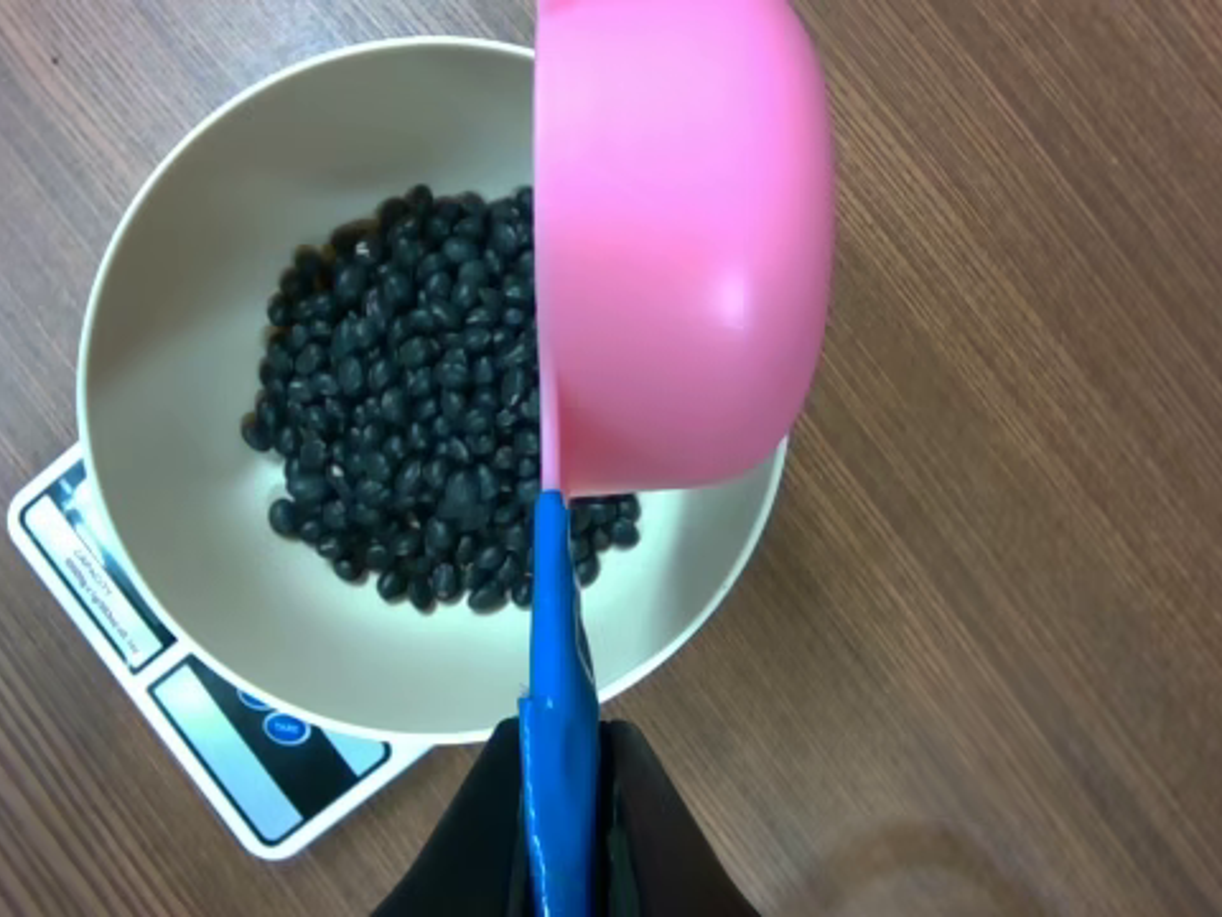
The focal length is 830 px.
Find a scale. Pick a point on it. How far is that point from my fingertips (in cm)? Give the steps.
Where the fingertips would meet: at (570, 760), depth: about 9.5 cm
Scale: at (283, 775), depth: about 26.9 cm
Ahead = object depth - fingertip depth = 26.9 - 9.5 = 17.4 cm
Right of the fingertips: about -9.4 cm
Down from the fingertips: about 7.0 cm
Distance = sqrt(ahead^2 + right^2 + down^2) = sqrt(17.4^2 + (-9.4)^2 + 7.0^2) = 21.0 cm
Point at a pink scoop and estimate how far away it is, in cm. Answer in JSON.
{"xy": [686, 149], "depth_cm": 10.4}
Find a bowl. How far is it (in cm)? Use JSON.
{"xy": [390, 115], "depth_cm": 22.2}
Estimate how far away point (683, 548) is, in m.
0.23
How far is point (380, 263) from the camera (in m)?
0.24
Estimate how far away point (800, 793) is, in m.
0.29
